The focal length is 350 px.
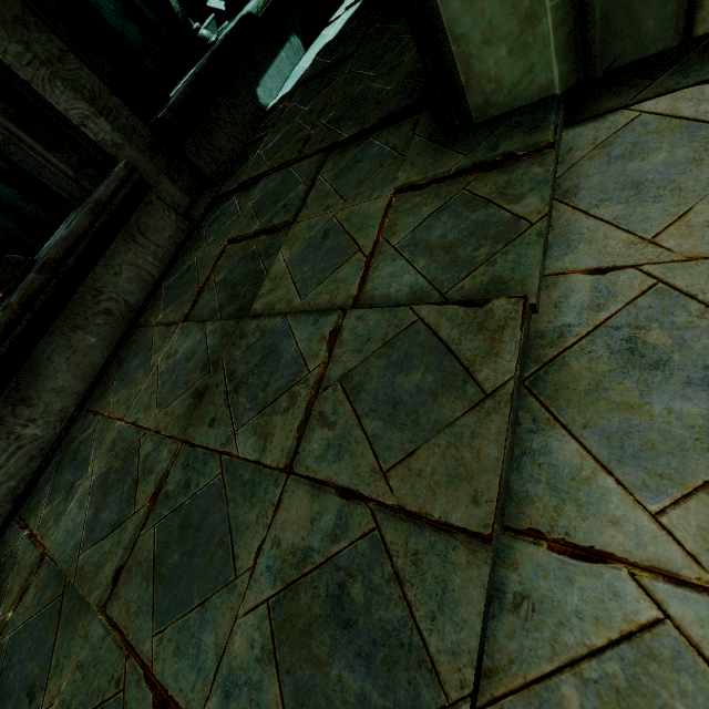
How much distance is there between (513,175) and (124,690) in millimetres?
2593

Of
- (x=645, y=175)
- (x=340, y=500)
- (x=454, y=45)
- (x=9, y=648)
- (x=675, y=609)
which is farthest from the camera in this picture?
(x=9, y=648)

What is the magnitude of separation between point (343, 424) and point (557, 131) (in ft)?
5.15

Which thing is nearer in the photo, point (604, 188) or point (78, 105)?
point (604, 188)

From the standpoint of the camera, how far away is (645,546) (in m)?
0.83

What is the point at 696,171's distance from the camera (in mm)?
1222

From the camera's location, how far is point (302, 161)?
288cm

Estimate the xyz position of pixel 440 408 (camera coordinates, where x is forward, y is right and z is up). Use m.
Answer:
(1.18, 0.29, -0.18)

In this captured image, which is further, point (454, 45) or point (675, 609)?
point (454, 45)

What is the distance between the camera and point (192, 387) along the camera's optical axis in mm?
2105

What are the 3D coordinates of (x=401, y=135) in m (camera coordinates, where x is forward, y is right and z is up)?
(2.27, 0.30, 1.40)

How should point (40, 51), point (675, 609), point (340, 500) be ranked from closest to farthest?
point (675, 609), point (340, 500), point (40, 51)

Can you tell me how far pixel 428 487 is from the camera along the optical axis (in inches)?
42.4

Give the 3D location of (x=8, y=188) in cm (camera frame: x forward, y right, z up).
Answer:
(464, -454, 217)

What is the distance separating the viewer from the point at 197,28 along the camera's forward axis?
3.65m

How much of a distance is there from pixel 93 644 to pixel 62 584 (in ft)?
1.73

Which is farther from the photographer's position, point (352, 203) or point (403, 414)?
point (352, 203)

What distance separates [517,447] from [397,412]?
40 centimetres

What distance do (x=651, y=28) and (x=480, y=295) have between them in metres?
1.25

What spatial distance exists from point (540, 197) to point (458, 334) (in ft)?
2.27

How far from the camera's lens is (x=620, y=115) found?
1516 millimetres

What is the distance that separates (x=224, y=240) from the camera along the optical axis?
3.03 meters

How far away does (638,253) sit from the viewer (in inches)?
46.9
